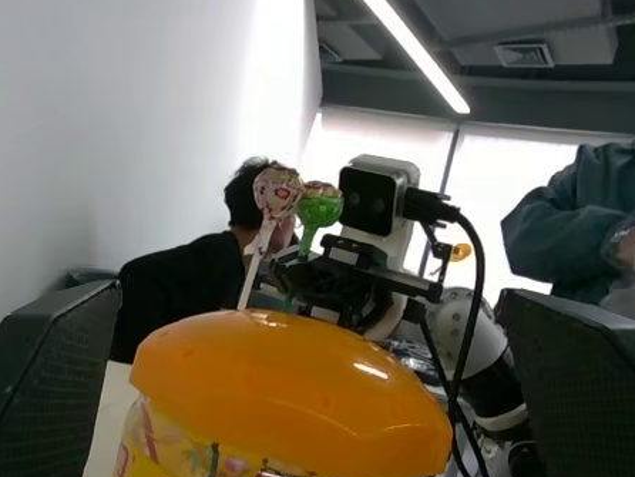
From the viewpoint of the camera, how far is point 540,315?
9.4 centimetres

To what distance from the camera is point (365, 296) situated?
348 mm

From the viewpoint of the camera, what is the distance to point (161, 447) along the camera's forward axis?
0.199 m

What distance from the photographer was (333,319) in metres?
0.349

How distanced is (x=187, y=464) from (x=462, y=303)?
0.307 metres

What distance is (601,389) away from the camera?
0.075 meters

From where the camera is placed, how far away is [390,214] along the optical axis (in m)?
0.367

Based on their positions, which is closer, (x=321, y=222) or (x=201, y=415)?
(x=201, y=415)

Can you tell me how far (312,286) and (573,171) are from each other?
0.826 meters

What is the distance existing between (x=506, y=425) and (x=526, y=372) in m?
0.394

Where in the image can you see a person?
(612, 225)

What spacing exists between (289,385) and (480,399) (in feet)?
0.980

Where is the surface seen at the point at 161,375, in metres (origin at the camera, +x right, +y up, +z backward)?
(-0.060, -0.053, -0.211)

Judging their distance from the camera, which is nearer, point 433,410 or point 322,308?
point 433,410

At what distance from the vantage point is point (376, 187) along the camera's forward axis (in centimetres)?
36.5

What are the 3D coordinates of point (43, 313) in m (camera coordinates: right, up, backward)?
(-0.037, -0.010, -0.072)

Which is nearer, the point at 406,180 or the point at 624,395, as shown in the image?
the point at 624,395

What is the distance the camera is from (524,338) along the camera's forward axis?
9.9 centimetres
